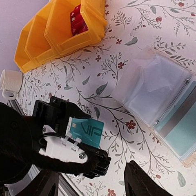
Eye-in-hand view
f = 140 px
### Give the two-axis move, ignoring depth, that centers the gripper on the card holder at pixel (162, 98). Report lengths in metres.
0.103 right / 0.010 up

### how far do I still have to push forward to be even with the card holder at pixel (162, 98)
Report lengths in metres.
0.099

